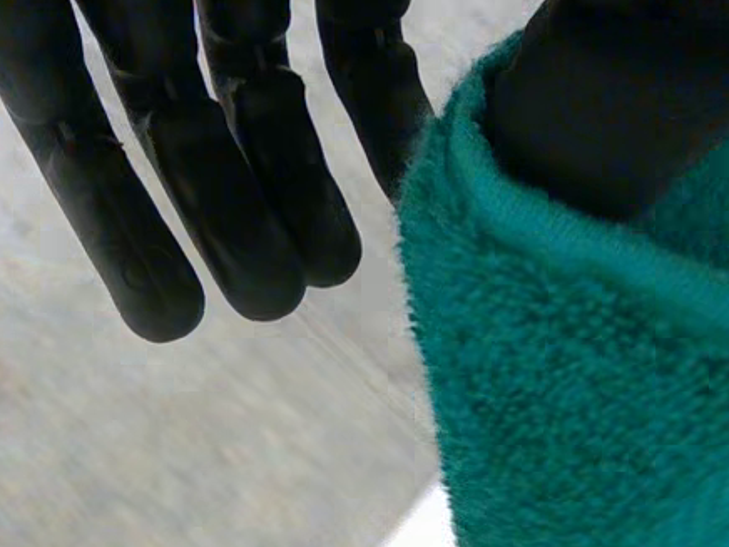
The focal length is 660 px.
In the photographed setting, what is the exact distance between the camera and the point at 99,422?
611mm

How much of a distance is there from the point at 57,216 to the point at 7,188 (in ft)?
0.171

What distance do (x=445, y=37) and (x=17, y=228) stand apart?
0.511 metres

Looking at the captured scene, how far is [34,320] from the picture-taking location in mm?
607

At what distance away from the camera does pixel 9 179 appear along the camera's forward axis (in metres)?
0.618

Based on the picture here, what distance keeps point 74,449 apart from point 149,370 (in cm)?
10.1

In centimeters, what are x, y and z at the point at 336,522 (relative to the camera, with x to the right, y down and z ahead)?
(-2.9, 26.0, 66.7)

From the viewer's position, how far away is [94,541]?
0.595 meters

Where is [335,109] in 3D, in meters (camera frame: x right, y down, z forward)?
(-0.033, -0.178, 0.730)

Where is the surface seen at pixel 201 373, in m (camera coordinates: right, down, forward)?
(-0.164, 0.101, 0.647)

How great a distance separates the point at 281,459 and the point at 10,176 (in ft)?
1.255

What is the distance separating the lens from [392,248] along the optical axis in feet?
2.386

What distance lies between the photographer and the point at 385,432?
0.696 metres

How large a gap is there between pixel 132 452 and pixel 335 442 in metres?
0.203

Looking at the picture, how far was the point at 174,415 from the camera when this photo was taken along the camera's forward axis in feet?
2.077

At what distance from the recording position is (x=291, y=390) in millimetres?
672

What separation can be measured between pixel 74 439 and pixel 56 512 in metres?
0.070

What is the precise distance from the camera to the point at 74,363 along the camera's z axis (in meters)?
0.612
